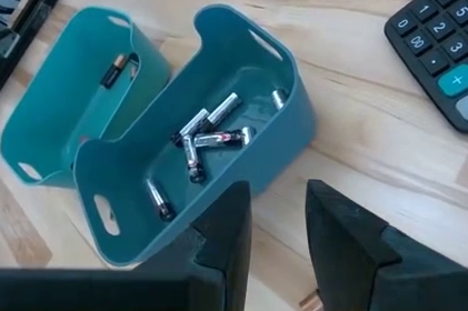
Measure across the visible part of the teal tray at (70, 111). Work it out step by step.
Real size ≈ 20.8 cm
Edge pixels: (12, 170), (138, 29)
Size in the image = √((138 − 12)² + (170 − 29)²) = 189 px
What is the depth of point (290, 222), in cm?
28.5
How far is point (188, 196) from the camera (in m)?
0.34
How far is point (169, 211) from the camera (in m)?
0.34
